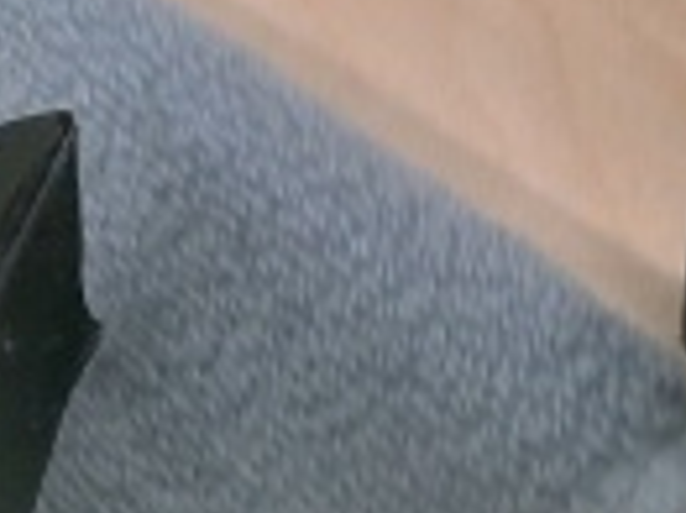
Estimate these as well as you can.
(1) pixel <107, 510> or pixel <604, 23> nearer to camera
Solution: pixel <107, 510>
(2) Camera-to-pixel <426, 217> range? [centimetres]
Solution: 12.0
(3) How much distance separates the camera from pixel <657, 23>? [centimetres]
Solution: 14.0
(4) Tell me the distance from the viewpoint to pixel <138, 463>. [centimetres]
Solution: 11.0
